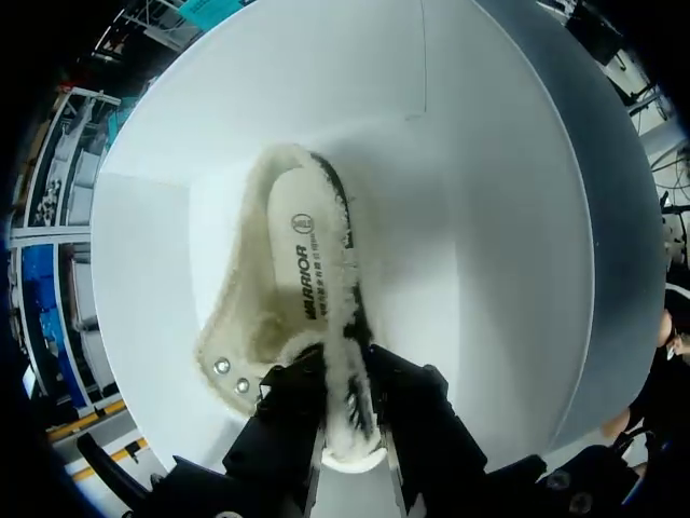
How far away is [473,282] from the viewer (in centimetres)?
15.5

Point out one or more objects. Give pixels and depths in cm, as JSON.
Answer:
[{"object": "white box", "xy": [485, 215], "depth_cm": 14.9}]

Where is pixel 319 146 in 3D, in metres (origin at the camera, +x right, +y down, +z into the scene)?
(-0.029, -0.106, 0.182)

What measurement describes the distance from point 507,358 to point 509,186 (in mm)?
142

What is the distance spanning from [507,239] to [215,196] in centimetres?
29.0

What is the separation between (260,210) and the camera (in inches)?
4.45

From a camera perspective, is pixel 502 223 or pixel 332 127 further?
pixel 332 127

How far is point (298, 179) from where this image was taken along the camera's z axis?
0.345 feet

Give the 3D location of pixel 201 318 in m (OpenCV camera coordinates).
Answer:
(-0.189, 0.066, 0.235)

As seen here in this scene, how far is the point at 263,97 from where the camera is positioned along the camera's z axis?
11.7 cm

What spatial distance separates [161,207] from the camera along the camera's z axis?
19.2 cm

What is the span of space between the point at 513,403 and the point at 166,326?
372mm

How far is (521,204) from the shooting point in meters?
0.14

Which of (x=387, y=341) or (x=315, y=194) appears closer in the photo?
(x=315, y=194)

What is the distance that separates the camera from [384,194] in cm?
17.0

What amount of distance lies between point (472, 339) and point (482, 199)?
4.32 inches

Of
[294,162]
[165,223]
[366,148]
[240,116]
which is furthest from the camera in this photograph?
[165,223]

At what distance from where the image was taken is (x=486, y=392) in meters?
0.15
